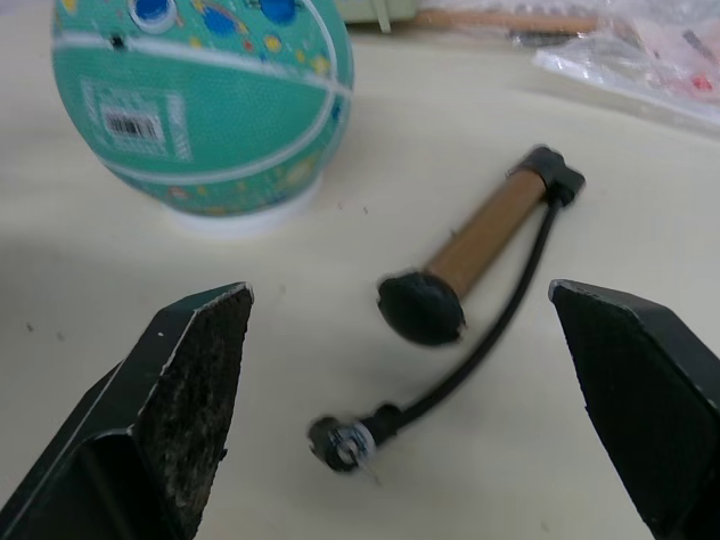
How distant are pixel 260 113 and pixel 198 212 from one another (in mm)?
77

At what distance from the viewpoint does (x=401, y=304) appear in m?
0.211

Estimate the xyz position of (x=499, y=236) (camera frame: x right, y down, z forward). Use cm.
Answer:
(7.8, -1.9, 25.0)

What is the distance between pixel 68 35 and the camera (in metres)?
0.208

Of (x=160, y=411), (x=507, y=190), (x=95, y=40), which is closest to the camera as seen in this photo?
(x=160, y=411)

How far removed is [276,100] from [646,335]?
202 millimetres

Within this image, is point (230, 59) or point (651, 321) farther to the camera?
point (230, 59)

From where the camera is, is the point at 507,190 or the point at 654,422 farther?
the point at 507,190

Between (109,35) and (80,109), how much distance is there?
43mm

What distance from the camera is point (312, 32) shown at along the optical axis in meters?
0.231

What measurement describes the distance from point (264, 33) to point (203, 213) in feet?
0.355

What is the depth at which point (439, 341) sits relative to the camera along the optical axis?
0.682 feet

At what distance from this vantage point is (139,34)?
0.650 feet

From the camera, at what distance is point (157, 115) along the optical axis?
20.9cm

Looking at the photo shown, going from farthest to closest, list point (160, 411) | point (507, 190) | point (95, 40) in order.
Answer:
point (507, 190), point (95, 40), point (160, 411)

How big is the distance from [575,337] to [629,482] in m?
0.028

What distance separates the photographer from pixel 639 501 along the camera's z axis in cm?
7.2

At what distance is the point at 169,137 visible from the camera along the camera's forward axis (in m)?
0.216

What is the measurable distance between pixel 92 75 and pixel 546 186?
25.8 cm

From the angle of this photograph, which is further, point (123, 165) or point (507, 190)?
point (507, 190)

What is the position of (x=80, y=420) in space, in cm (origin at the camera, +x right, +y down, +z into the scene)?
(-3.6, 1.9, 5.7)

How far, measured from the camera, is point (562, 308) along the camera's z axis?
97 millimetres

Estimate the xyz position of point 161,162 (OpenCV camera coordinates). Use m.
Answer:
(-0.101, -0.055, 0.225)
